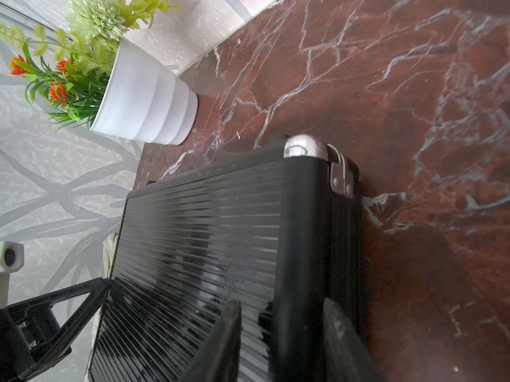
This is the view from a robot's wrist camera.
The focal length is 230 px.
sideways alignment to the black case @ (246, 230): left 1.7 cm
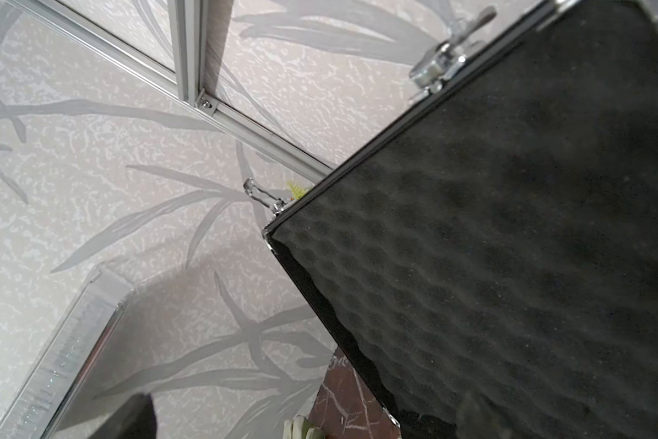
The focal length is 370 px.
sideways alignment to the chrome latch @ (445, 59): right 4.6 cm
